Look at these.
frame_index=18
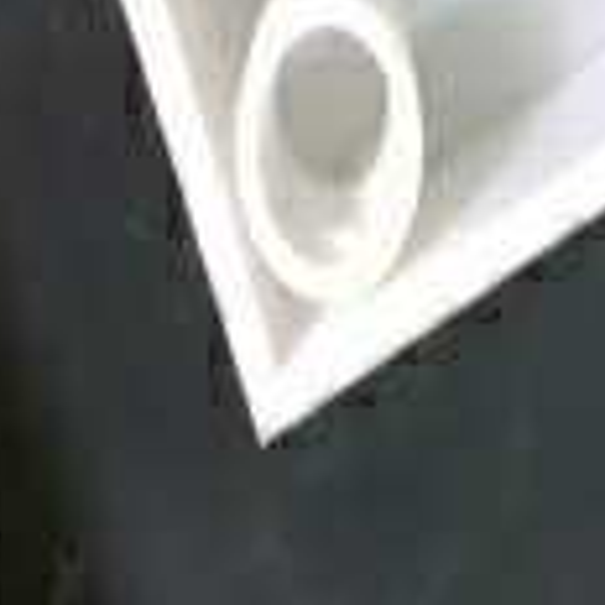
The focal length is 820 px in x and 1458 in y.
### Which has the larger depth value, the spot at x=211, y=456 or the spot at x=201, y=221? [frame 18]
spot at x=211, y=456

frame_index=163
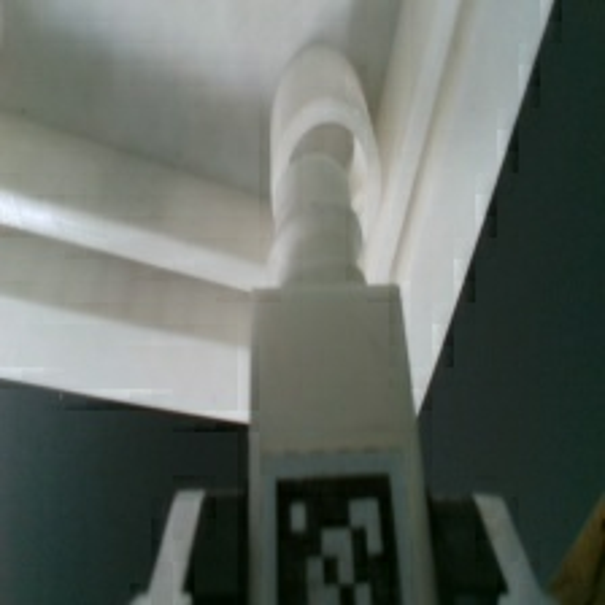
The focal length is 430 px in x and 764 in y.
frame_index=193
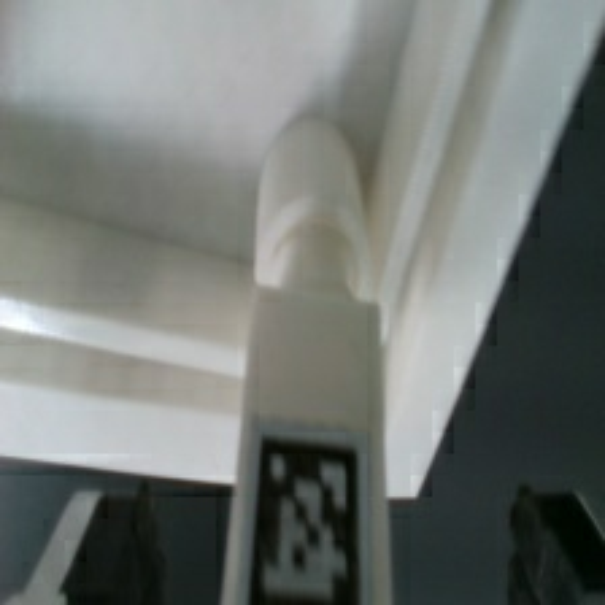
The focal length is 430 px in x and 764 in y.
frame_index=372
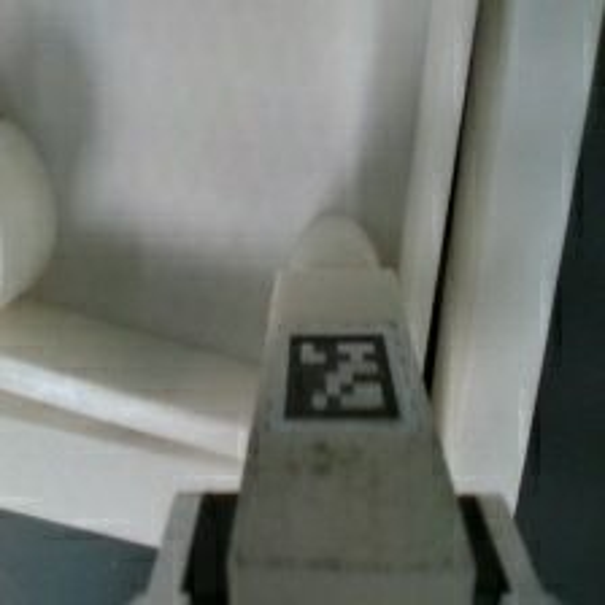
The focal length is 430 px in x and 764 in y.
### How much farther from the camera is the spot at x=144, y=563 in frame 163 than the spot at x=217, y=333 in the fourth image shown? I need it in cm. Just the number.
7

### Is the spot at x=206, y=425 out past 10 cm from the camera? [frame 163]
Yes.

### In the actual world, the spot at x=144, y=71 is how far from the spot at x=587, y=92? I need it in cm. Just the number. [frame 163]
16

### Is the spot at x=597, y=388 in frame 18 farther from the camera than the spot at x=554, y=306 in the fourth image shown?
Yes.

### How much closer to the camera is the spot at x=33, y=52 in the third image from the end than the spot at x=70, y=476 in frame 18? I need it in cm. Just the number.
6

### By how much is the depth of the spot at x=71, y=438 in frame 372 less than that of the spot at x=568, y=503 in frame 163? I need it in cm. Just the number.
10

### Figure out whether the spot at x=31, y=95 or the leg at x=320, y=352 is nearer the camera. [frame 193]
leg at x=320, y=352

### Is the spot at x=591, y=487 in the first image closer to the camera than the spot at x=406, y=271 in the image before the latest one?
No.

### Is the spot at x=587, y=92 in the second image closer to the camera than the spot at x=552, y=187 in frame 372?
No.

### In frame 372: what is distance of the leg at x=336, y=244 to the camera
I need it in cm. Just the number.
13

